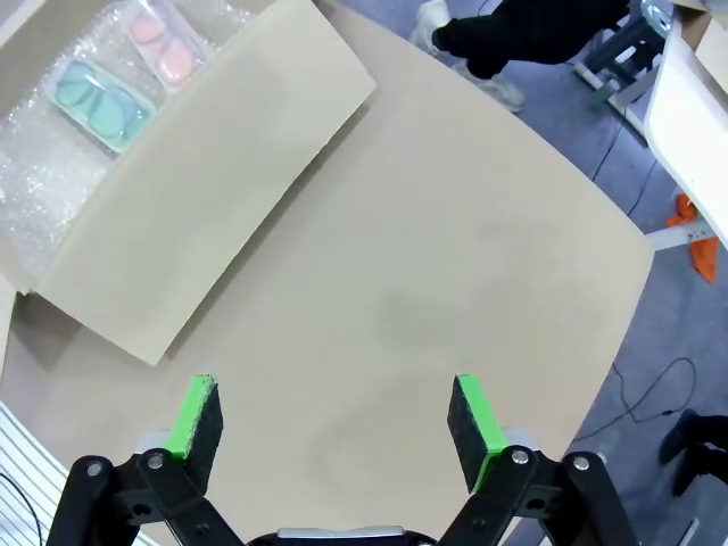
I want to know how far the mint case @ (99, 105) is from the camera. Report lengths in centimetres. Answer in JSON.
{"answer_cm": 32.6}
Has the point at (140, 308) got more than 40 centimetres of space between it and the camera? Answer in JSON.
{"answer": false}
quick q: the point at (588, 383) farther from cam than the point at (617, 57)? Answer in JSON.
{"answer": false}
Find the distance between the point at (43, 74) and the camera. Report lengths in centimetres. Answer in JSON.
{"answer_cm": 33.4}
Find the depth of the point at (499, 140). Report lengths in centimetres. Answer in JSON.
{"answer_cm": 41.3}
